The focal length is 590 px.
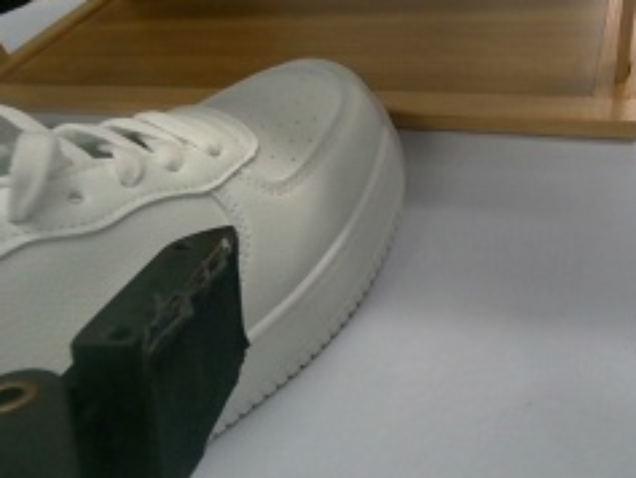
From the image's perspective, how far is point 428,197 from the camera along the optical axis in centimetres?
26.1

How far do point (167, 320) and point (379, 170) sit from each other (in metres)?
0.166

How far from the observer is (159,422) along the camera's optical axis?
7.3cm

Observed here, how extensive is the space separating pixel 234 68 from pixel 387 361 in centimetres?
25.1

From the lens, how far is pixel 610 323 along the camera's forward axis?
19.3cm

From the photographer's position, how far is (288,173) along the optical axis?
203 mm

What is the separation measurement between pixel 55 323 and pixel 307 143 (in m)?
0.102

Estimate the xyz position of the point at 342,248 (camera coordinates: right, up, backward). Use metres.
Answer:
(0.009, -0.003, -0.211)

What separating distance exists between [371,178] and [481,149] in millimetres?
78

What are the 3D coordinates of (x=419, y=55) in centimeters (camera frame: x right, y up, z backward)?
(6.2, 11.1, -34.4)

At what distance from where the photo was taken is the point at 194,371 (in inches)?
3.24

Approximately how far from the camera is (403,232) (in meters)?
0.251

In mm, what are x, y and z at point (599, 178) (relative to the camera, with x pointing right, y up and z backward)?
(123, 26, -241)

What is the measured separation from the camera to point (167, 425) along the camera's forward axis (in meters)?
0.075

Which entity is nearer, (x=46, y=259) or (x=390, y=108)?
(x=46, y=259)

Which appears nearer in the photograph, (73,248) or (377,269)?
(73,248)

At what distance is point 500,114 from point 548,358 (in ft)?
0.432

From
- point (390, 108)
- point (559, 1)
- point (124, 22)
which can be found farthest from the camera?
point (124, 22)

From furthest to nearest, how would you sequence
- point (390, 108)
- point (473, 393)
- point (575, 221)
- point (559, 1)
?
point (559, 1), point (390, 108), point (575, 221), point (473, 393)

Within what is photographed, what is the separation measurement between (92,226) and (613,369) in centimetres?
16.4

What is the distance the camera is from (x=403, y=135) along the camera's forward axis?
0.977 ft

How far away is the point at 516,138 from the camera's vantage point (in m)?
0.274

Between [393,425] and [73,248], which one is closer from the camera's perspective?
[73,248]
